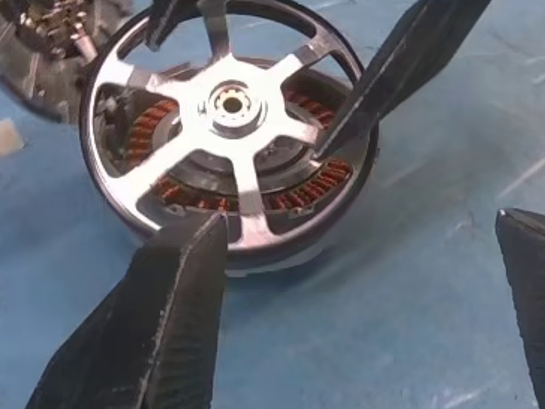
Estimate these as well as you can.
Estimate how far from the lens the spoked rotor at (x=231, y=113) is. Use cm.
Estimated at 16.8 centimeters.
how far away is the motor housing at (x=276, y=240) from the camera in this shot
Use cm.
15.9 centimeters, roughly.
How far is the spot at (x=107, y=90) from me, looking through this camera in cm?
About 17.3 centimeters.
